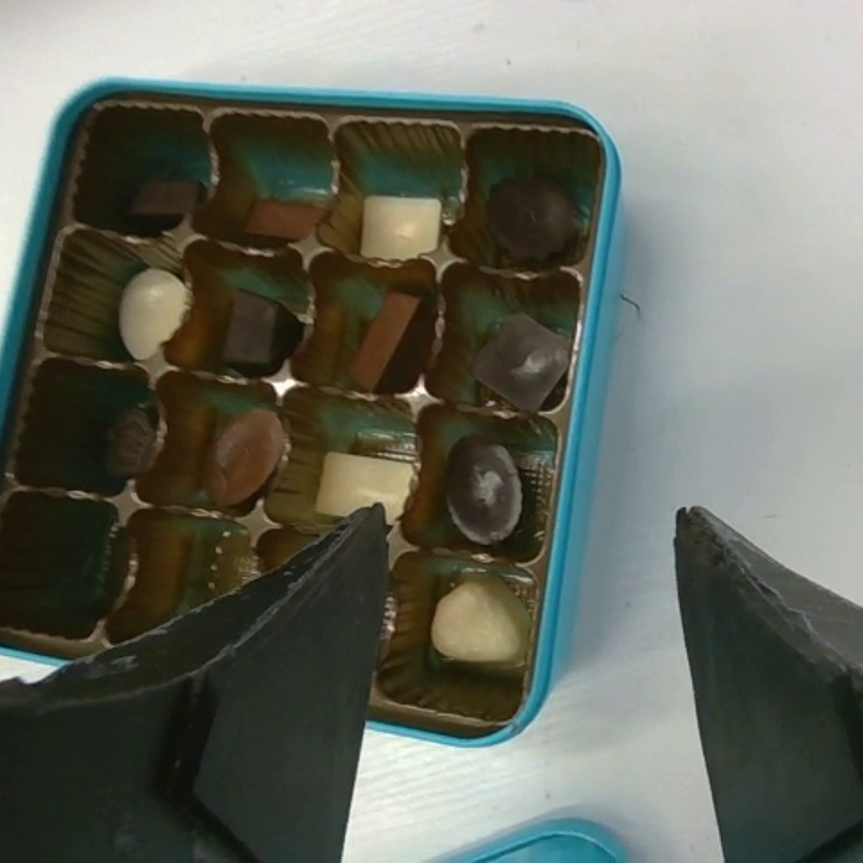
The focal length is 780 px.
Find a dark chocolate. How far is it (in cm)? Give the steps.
Position in the image: (480, 462)
Endpoints: (444, 489), (520, 489)
Apparent size = 520 - 444 = 76 px
True size ≈ 2.3 cm
Depth = focal length · true size / apparent size = 780 · 2.3 / 76 = 23.6 cm
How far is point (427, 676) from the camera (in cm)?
23.9
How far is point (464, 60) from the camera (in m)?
0.294
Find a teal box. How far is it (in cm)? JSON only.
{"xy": [110, 534], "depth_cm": 24.3}
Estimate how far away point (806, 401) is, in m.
0.260
